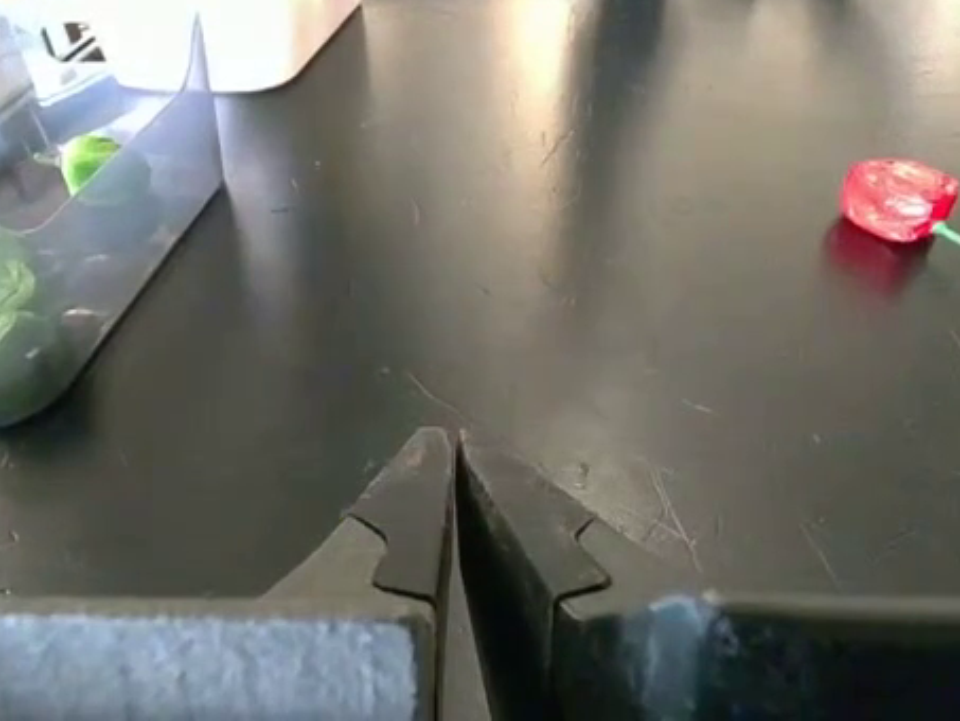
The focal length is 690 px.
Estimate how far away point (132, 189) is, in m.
0.260
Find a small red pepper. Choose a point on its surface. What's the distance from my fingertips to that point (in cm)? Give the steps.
Where the fingertips would meet: pixel (458, 465), depth ~ 11.0 cm
Small red pepper: pixel (901, 194), depth ~ 24.9 cm
Ahead = object depth - fingertip depth = 24.9 - 11.0 = 13.9 cm
Right of the fingertips ~ 17.6 cm
Down from the fingertips ~ -7.5 cm
Total distance = sqrt(ahead**2 + right**2 + down**2) = sqrt(13.9**2 + 17.6**2 + (-7.5)**2) = 23.6 cm
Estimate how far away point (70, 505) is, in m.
0.200
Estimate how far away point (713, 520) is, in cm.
18.0
